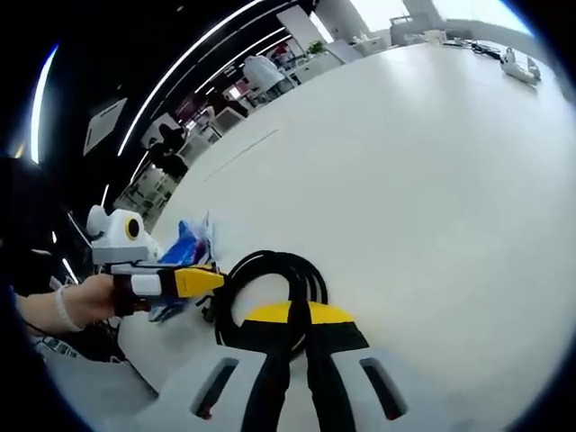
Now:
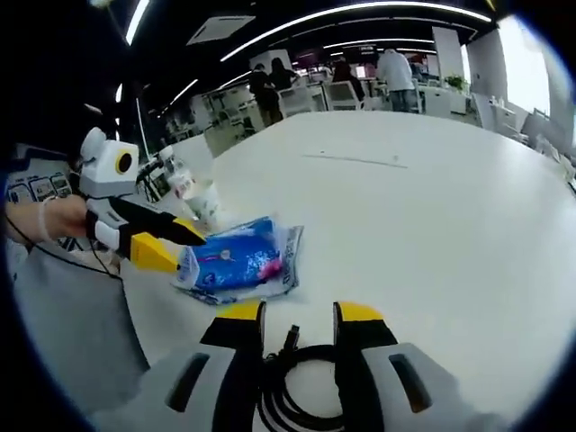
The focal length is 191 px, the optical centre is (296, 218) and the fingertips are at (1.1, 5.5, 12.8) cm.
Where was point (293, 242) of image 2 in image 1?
[208, 233]
